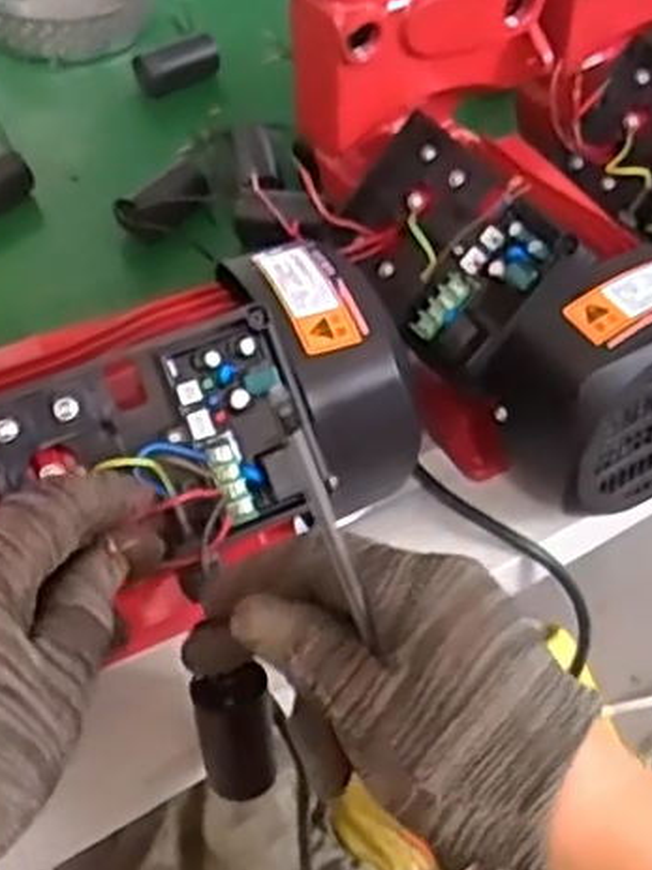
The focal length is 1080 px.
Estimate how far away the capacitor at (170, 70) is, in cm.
78.9
